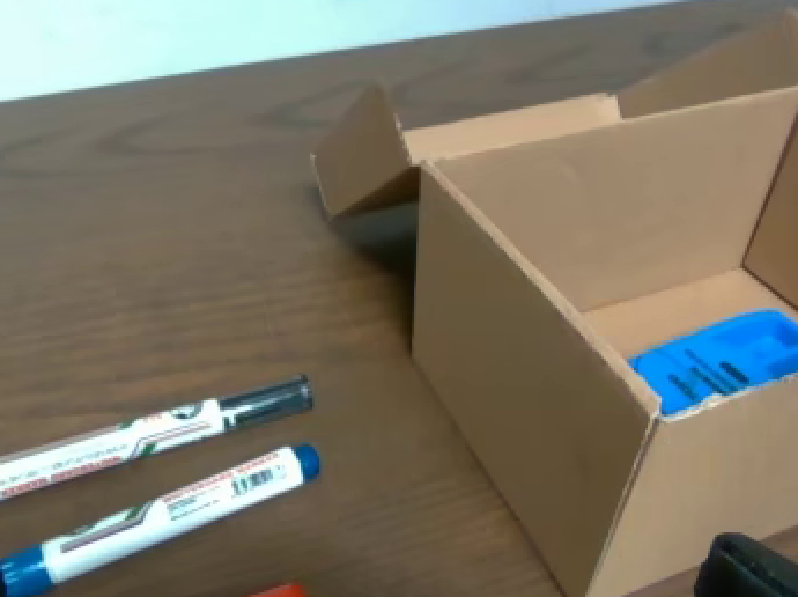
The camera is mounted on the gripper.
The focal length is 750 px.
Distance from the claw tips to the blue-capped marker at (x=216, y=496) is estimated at 185 millimeters.
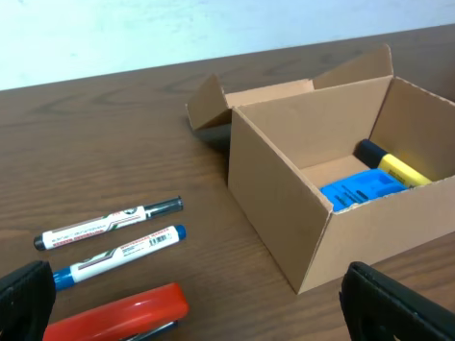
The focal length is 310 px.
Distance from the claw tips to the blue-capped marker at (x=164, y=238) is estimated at 186 millimeters.
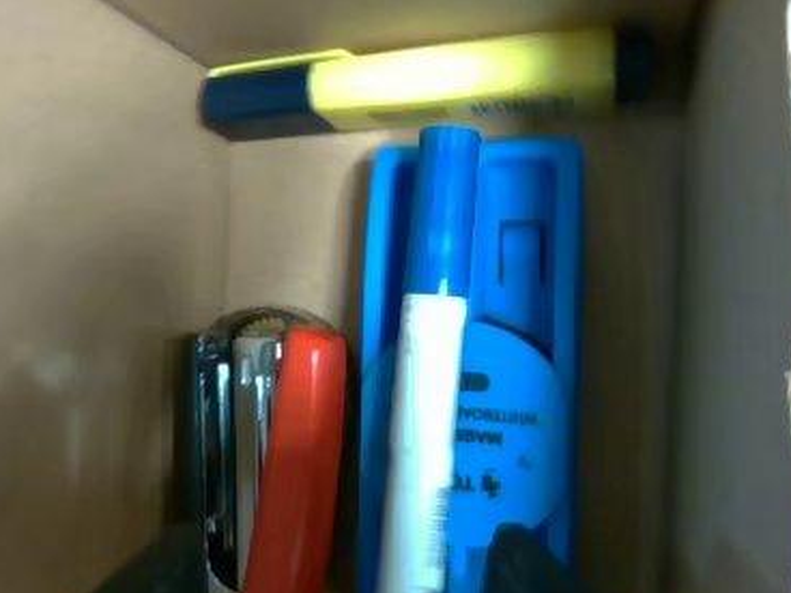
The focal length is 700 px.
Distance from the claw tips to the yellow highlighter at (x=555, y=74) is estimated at 127 millimeters.
